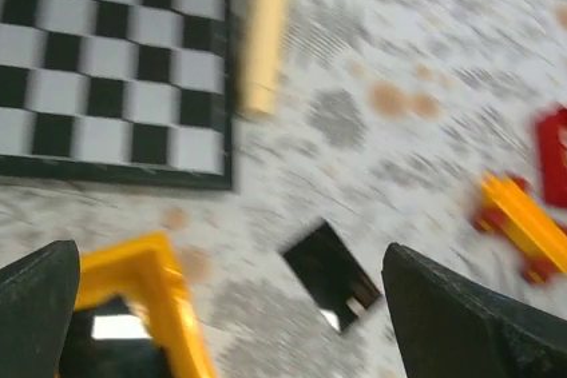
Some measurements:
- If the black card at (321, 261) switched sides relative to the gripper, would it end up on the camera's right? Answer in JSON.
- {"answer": "no"}
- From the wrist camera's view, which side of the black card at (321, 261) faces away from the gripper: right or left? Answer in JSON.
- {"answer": "right"}
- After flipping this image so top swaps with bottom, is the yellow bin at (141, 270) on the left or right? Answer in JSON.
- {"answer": "left"}
